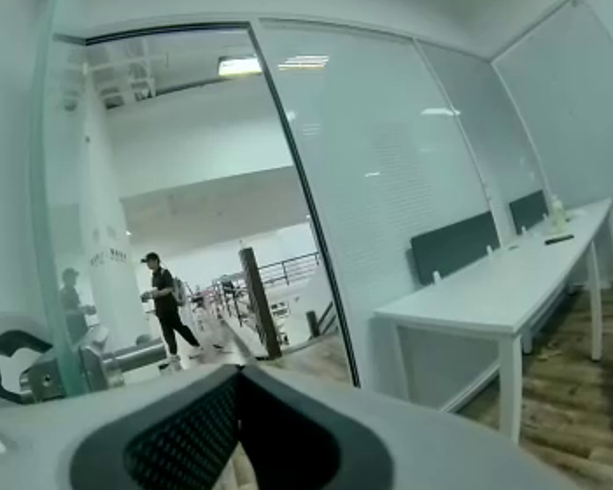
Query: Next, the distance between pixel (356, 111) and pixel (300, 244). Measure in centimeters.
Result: Best guess: 256.3 cm.
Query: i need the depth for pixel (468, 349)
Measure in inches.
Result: About 51.9 in from the camera.
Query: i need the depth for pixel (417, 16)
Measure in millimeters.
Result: The depth is 1739 mm.
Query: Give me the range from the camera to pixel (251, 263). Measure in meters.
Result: The camera is 2.706 m from pixel (251, 263).
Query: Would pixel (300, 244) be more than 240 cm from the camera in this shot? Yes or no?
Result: Yes
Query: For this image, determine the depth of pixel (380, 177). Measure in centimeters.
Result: The depth is 126.6 cm.
